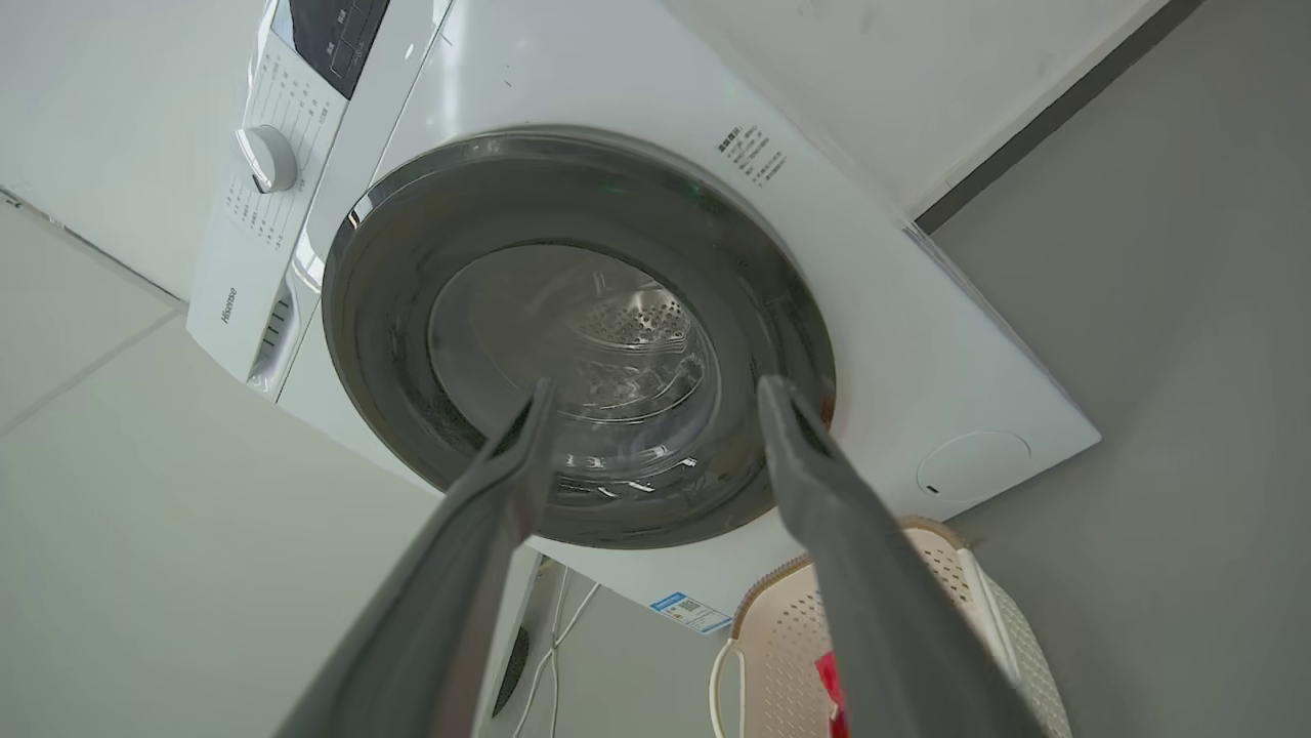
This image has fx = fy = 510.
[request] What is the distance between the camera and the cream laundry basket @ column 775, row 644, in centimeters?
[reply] It's about 61.0 cm away.
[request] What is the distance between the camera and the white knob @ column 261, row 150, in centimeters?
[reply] It's about 41.5 cm away.
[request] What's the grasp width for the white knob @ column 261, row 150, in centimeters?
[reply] Around 4.4 cm, I'd say.
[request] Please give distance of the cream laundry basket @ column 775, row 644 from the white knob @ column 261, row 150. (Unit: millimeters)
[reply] The distance is about 734 mm.
